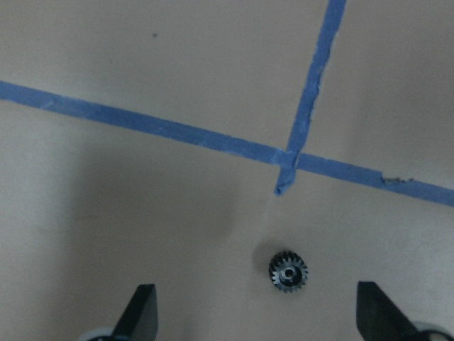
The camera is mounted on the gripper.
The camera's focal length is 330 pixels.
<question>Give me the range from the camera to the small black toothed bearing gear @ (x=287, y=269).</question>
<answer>It's roughly 194 mm from the lens.</answer>
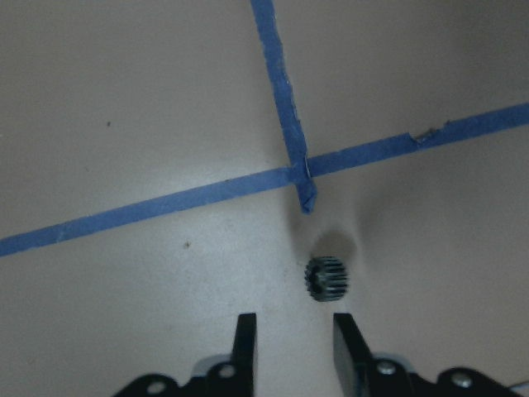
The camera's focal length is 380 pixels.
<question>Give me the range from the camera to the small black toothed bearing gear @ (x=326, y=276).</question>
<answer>It's roughly 194 mm from the lens.</answer>
